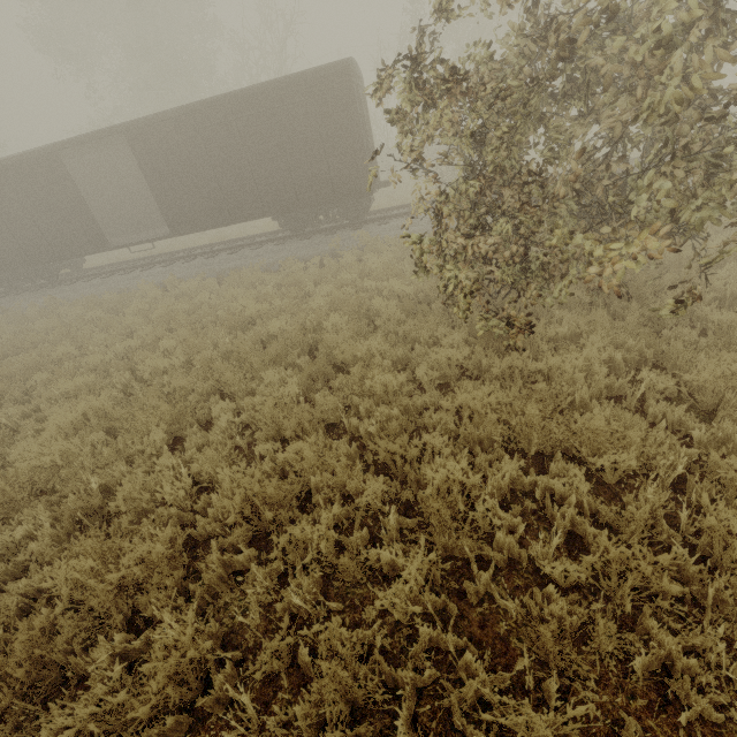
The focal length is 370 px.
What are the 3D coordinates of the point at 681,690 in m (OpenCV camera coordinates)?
(2.12, 2.18, 2.50)

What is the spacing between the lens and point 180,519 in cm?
461

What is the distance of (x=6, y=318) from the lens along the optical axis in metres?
14.7

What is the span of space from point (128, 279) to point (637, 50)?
17.4 metres

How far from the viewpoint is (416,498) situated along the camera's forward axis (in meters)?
4.29

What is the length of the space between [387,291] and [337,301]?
121 centimetres

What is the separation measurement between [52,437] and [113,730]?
496cm

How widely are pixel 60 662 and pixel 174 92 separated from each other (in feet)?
106

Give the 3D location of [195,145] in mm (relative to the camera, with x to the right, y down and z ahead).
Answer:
(-5831, -7497, 12398)

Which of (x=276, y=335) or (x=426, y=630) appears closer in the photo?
(x=426, y=630)

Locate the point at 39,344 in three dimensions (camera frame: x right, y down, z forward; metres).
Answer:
(-9.63, -0.69, 10.79)

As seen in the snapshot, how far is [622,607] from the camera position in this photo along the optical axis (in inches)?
108

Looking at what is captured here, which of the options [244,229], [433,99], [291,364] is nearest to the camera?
[433,99]

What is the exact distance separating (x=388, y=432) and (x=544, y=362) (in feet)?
7.68

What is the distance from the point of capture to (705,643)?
255cm

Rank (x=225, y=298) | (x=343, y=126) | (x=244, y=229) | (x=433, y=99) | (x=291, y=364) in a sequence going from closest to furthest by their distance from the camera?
1. (x=433, y=99)
2. (x=291, y=364)
3. (x=225, y=298)
4. (x=343, y=126)
5. (x=244, y=229)

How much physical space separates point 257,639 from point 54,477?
178 inches

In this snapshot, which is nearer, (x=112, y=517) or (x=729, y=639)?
(x=729, y=639)

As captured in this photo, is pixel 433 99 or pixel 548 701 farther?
pixel 433 99

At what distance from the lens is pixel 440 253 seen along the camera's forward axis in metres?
5.41

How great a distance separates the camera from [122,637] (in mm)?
3332

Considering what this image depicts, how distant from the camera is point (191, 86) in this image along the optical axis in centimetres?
2702

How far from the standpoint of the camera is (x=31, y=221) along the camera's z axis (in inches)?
570
